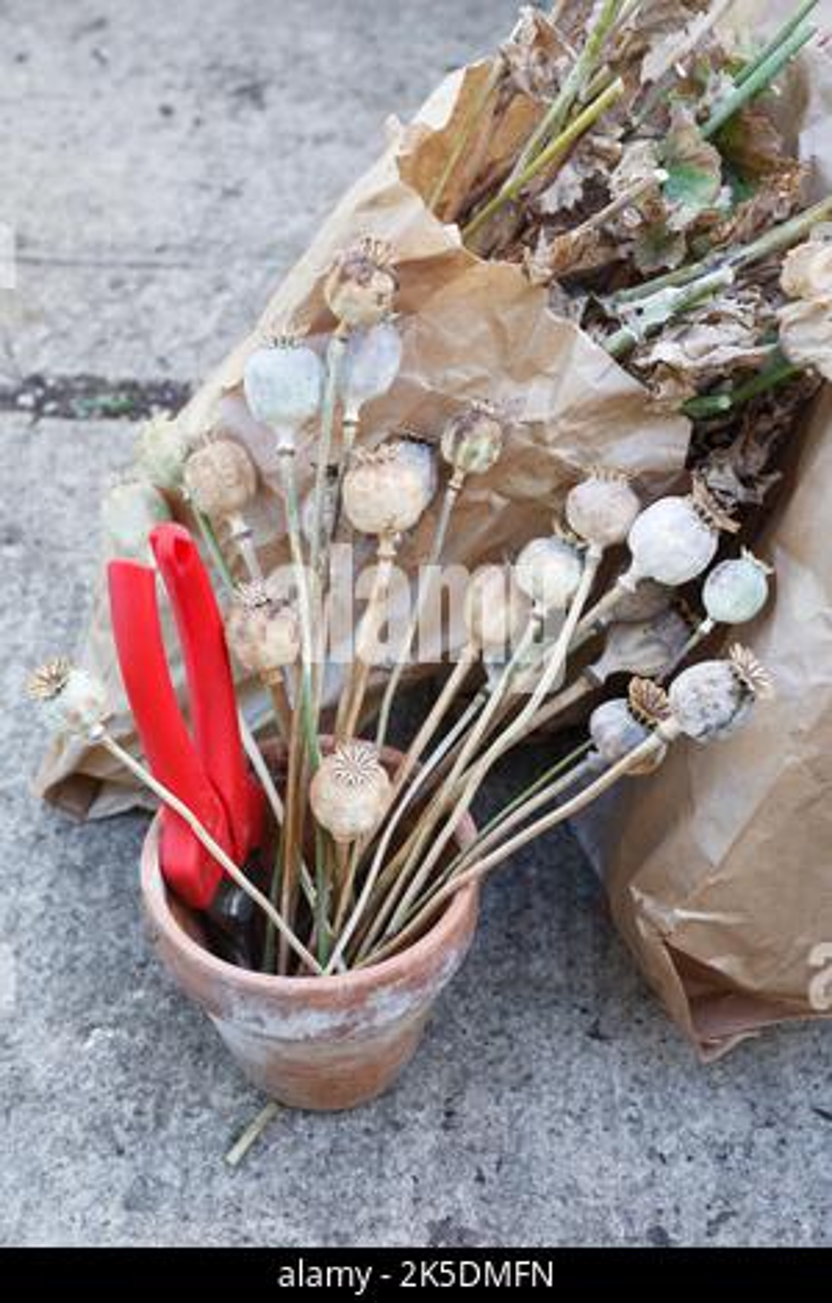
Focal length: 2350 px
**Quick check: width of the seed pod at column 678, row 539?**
2.9 centimeters.

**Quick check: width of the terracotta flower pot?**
12.3 centimeters.

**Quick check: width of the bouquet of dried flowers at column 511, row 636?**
24.5 centimeters.

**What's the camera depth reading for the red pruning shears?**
86.2 centimeters.

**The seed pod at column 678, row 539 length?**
4.4 centimeters.

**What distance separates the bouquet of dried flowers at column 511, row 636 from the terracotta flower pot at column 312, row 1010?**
16.2 centimeters.

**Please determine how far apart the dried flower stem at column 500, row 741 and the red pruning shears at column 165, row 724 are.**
12.5 centimeters.

